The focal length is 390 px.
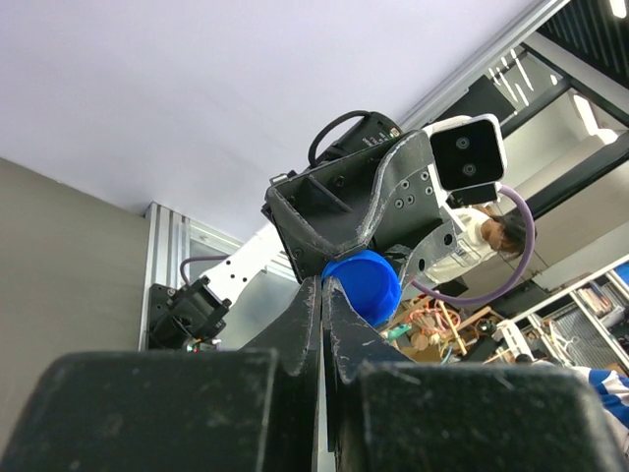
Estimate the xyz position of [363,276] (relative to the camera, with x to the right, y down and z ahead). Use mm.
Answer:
(17, 16, 154)

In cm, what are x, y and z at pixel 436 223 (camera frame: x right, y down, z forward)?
(7.4, -0.8, 24.2)

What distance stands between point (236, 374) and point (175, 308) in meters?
0.56

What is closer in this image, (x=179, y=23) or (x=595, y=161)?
(x=179, y=23)

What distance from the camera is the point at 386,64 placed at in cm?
71.8

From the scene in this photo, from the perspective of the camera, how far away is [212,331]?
0.57m

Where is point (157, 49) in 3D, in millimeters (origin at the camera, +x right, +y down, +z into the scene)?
(-256, -295, 601)

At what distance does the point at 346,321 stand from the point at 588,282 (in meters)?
3.81

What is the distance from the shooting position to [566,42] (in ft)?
12.01

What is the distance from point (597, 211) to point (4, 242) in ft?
13.88

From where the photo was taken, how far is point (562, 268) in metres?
3.57

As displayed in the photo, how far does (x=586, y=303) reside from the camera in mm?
3124

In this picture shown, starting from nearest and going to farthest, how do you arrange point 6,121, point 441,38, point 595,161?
point 6,121, point 441,38, point 595,161

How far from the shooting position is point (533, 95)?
3840mm

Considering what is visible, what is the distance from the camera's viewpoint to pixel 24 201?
61.1 cm

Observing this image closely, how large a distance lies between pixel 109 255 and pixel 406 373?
0.74m

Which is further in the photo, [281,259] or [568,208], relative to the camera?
[568,208]

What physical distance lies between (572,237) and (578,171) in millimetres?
627

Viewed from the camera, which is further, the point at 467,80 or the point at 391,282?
the point at 467,80

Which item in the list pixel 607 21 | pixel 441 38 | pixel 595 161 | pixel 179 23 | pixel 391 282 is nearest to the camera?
pixel 391 282

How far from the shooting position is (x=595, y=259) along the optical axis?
342.7 cm

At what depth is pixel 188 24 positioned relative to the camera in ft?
1.92

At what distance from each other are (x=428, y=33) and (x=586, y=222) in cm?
365.8
